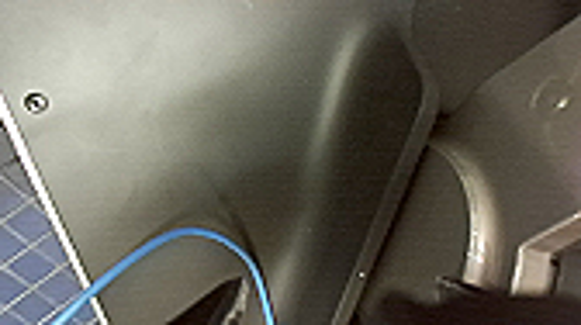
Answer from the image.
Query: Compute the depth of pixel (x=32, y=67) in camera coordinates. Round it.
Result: Roughly 6 in.
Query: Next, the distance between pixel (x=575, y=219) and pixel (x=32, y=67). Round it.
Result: Estimated: 9 in.
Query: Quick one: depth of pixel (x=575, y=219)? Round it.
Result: Close to 4 in.
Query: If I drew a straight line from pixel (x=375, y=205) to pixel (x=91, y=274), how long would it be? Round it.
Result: About 6 in, straight-line.
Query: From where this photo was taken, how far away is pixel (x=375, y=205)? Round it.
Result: Close to 6 in.
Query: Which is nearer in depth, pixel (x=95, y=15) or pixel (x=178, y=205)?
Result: The nearer one is pixel (x=95, y=15).
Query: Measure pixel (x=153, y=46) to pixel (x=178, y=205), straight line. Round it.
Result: I'd say 3 in.
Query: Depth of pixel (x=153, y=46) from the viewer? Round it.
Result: 6 in or so.
